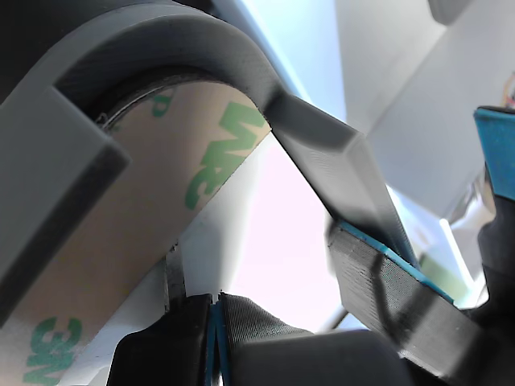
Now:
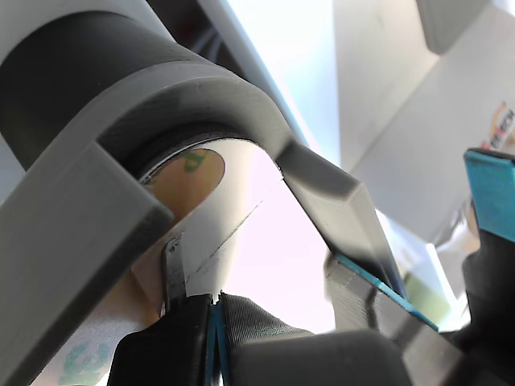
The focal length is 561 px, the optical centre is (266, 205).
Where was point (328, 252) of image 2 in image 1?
[329, 218]
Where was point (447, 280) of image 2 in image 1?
[462, 259]
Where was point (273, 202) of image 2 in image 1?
[261, 157]
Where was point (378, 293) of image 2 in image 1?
[385, 260]
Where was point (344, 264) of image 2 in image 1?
[347, 232]
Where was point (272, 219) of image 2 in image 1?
[262, 178]
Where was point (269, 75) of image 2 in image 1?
[268, 45]
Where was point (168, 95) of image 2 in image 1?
[134, 34]
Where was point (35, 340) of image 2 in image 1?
out of view
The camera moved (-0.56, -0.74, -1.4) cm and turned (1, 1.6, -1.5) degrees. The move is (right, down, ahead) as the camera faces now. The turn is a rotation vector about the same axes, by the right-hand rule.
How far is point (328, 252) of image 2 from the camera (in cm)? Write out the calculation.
Same point in image 1: (329, 218)
Lens distortion: small
Corrected for the turn = (329, 218) rotated by (-1, -1.6, 1.5) degrees = (313, 229)
Disparity in y = 229 - 252 = -23 px
Pixels from centre = 229 - 205 = 24 px
Depth = (focal length · move down - pixels from centre · move ahead) / disparity = (561 · (-0.74) - 24 · (-1.4)) / (-23) = (-415.14 - (-33.6)) / (-23) = -381.54 / (-23) = 16.6 cm
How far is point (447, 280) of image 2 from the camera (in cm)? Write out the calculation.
Same point in image 1: (462, 259)
Lens distortion: too large to triangulate
Depth ≈ 39.1 cm
